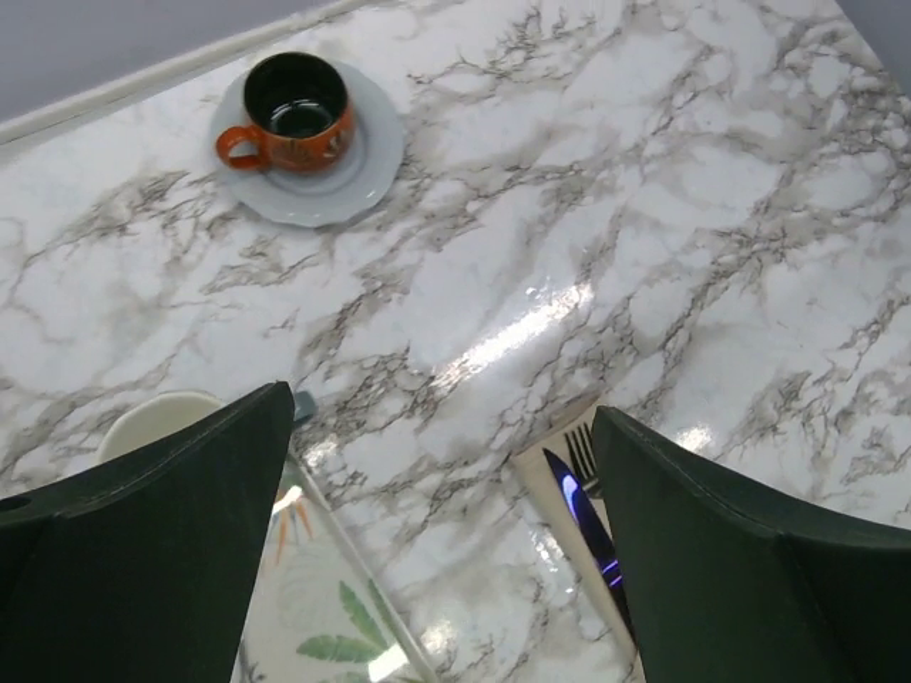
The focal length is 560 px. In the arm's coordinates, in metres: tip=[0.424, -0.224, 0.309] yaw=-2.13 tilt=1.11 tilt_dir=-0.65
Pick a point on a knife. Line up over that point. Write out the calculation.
Knife: pixel (595, 537)
Spot straight below the gripper: (390, 457)
Gap right in the picture ≈ 0.156 m
Gap up in the picture ≈ -0.061 m
Picture right, in the arm's axes = (cos(yaw), sin(yaw)) = (cos(-2.13), sin(-2.13)) = (-0.531, -0.848)
Picture up, in the arm's axes = (-sin(yaw), cos(yaw)) = (0.848, -0.531)
Move = gap right * picture right + gap up * picture up = 0.156 * (-0.531, -0.848) + (-0.061) * (0.848, -0.531) = (-0.135, -0.100) m
Target = tip + move = (0.424, -0.224) + (-0.135, -0.100) = (0.289, -0.324) m
Distance to move = sqrt((-0.135)^2 + (-0.100)^2) = 0.168 m
Lined up before moving (within 0.02 m)? 0.168 >= 0.02, so no
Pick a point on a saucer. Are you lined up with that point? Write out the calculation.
Saucer: pixel (328, 198)
Spot straight below the gripper: (390, 457)
Gap right in the picture ≈ -0.055 m
Gap up in the picture ≈ 0.201 m
Picture right, in the arm's axes = (cos(yaw), sin(yaw)) = (cos(-2.13), sin(-2.13)) = (-0.531, -0.848)
Picture up, in the arm's axes = (-sin(yaw), cos(yaw)) = (0.848, -0.531)
Move = gap right * picture right + gap up * picture up = -0.055 * (-0.531, -0.848) + 0.201 * (0.848, -0.531) = (0.200, -0.060) m
Target = tip + move = (0.424, -0.224) + (0.200, -0.060) = (0.624, -0.284) m
Distance to move = sqrt(0.200^2 + (-0.060)^2) = 0.209 m
Lined up (within 0.02 m)? 0.209 >= 0.02, so no
